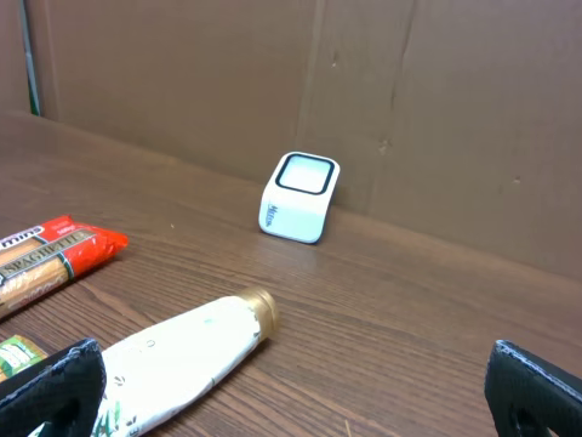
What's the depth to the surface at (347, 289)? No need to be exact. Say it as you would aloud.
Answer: forty-five centimetres
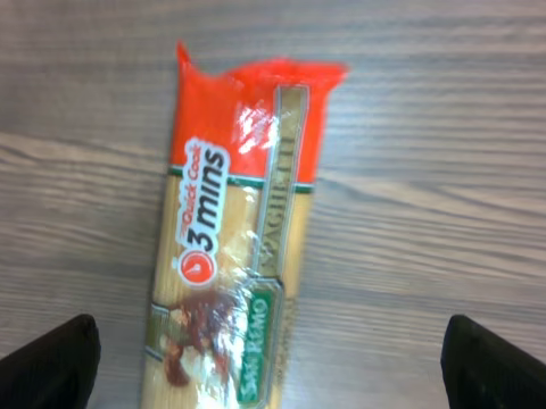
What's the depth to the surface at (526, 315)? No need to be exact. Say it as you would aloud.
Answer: twenty-five centimetres
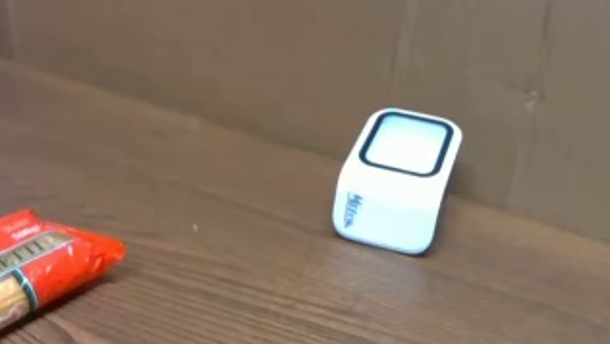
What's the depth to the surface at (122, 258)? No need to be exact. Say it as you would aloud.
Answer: forty-nine centimetres
